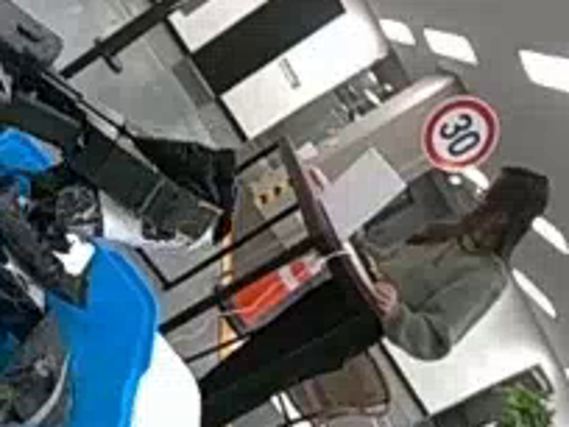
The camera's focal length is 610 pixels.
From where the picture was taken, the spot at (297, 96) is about 7.3m away.
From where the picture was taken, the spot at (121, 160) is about 0.4m away.
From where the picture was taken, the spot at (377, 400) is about 2.6m away.
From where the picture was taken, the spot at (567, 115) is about 4.7m away.
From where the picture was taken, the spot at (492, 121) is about 3.6m away.
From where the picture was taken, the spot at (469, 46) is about 5.5m away.
